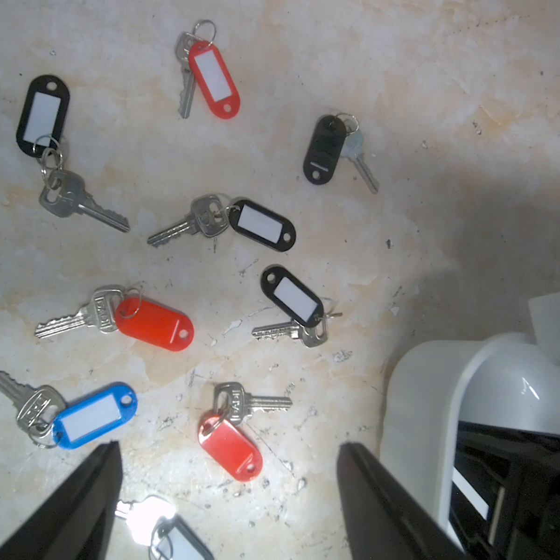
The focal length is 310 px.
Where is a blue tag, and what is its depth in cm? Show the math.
Pixel: (105, 411)
Edges: (86, 398), (104, 433)
Size in the image = sqrt((104 - 86)^2 + (433 - 398)^2) = 39 px
Actual size ≈ 2.2 cm
Depth = focal length * actual size / size in the image = 310 * 2.2 / 39 = 17.5 cm
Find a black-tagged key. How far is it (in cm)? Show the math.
Pixel: (255, 220)
Edges: (228, 208), (295, 241)
Size in the image = sqrt((295 - 228)^2 + (241 - 208)^2) = 75 px
Actual size ≈ 5.0 cm
Depth = focal length * actual size / size in the image = 310 * 5.0 / 75 = 20.7 cm
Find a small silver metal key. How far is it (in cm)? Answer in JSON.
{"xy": [205, 220], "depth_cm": 20.3}
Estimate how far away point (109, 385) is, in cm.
18.6
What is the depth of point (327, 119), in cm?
22.4
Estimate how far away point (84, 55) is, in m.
0.20
